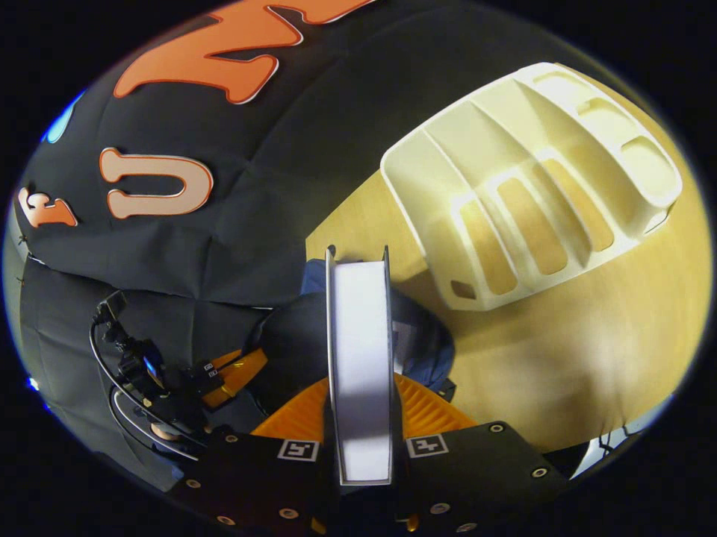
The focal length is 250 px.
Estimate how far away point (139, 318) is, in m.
0.727
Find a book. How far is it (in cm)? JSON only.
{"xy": [360, 358], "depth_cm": 11.5}
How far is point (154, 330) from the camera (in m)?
0.813
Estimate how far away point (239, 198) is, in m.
0.510
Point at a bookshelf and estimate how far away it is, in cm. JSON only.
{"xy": [529, 186], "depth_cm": 28.0}
